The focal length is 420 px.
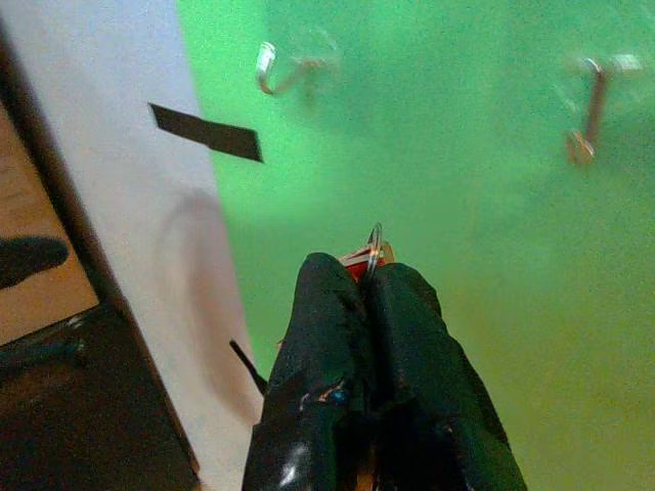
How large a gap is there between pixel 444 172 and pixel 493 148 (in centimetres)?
1.9

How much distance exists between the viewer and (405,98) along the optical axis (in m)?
0.138

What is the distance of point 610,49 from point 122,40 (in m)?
0.270

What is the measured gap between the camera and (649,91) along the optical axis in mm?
95

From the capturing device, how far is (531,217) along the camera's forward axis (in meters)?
0.128

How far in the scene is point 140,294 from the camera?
0.514 metres

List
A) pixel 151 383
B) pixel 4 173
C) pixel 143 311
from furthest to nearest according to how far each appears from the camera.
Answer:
pixel 151 383 → pixel 143 311 → pixel 4 173

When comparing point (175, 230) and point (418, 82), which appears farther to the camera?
point (175, 230)

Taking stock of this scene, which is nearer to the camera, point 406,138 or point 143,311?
point 406,138

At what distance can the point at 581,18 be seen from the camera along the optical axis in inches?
3.86

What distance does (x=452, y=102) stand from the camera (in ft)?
0.421

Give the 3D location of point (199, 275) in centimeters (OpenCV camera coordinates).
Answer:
(-10.8, 2.8, 35.1)

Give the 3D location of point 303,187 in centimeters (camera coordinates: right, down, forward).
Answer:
(-1.1, -2.6, 19.5)

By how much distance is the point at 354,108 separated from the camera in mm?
153

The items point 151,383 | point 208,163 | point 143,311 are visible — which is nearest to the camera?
point 208,163

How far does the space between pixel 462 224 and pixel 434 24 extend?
65mm

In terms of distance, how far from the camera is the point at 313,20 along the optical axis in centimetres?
14.8

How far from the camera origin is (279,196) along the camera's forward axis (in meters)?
0.213

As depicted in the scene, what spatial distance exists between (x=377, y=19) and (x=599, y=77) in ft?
0.220

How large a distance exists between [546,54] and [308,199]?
4.56 inches

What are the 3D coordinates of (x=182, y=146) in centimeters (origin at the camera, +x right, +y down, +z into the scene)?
(-9.3, -6.2, 26.7)

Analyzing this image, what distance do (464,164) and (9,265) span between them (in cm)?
20.5

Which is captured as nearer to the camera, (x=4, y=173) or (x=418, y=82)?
(x=418, y=82)
